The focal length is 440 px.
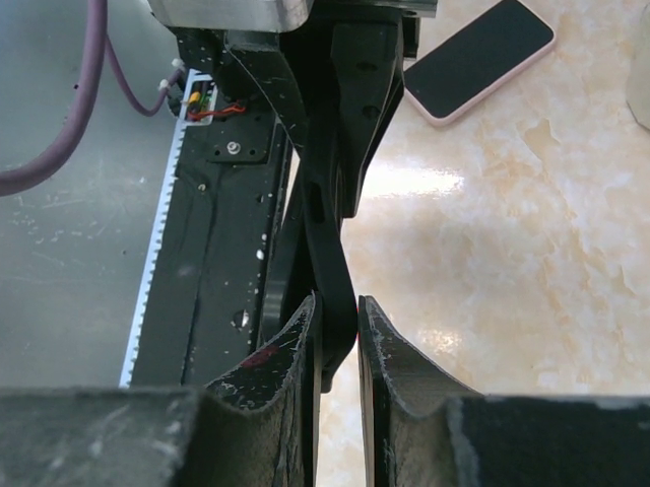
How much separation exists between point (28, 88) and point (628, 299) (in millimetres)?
717

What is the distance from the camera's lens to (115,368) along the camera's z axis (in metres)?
0.44

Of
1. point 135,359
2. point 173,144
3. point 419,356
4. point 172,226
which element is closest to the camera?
point 419,356

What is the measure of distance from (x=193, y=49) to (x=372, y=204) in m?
0.21

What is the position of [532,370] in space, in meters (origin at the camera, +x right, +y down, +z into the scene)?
(0.170, 0.104, 0.345)

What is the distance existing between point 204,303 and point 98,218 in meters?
0.17

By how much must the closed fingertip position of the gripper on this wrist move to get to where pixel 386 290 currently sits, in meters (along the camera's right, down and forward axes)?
(0.050, 0.021, 0.248)

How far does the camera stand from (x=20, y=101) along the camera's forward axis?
1.916ft

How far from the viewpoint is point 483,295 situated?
37.2cm

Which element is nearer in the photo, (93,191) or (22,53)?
(93,191)

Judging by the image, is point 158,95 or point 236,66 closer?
point 236,66

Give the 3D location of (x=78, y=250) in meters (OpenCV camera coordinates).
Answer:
(-0.266, 0.007, 0.491)

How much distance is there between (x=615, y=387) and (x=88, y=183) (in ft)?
1.84

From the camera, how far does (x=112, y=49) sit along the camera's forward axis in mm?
566

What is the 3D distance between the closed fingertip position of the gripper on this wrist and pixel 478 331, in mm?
256

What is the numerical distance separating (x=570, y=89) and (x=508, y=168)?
0.331 ft

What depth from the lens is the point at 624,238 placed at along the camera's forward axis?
354 millimetres

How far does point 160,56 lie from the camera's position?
0.55m

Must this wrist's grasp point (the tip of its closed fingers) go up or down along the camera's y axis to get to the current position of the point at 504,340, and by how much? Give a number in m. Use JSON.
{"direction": "down", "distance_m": 0.060}

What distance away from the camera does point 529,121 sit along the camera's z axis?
40.5 centimetres

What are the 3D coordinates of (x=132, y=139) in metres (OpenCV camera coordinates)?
(-0.220, -0.119, 0.519)

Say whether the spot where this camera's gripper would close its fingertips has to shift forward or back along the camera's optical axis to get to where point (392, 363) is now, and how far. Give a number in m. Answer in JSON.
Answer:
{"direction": "back", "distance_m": 0.060}

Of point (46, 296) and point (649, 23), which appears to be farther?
point (46, 296)

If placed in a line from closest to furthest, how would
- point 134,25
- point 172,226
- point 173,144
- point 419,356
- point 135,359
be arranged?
point 419,356 → point 135,359 → point 172,226 → point 173,144 → point 134,25

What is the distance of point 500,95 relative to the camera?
1.380ft

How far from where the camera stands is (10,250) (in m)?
0.52

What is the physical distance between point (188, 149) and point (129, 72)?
15.1 cm
